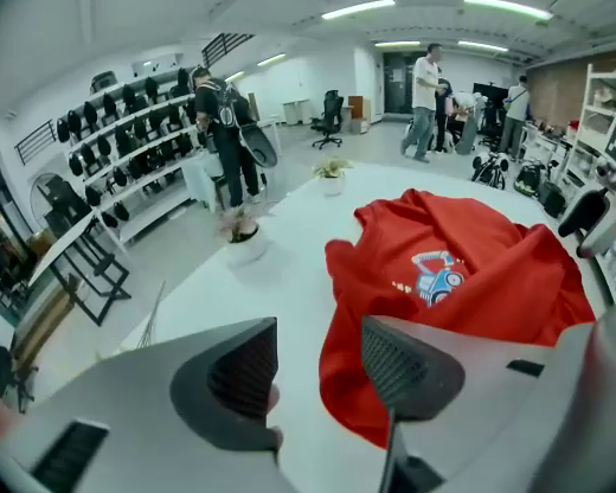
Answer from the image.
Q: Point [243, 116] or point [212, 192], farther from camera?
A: point [212, 192]
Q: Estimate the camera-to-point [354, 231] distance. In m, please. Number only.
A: 0.29
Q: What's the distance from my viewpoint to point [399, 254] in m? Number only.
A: 0.24
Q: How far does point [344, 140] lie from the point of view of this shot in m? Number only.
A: 3.65
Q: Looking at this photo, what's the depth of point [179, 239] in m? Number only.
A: 1.83
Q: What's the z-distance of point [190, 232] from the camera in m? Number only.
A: 1.89
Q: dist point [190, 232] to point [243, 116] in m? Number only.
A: 1.38
